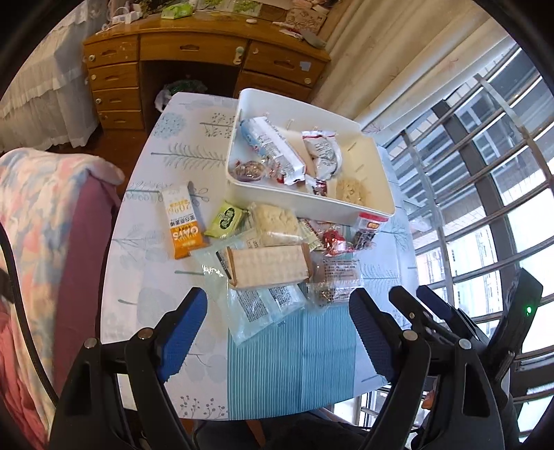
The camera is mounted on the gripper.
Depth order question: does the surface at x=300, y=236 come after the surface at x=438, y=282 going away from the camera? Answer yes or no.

no

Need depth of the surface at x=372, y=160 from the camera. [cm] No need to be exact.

roughly 43cm

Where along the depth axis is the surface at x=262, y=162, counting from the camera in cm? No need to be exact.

roughly 39cm

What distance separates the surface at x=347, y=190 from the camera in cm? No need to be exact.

roughly 41cm

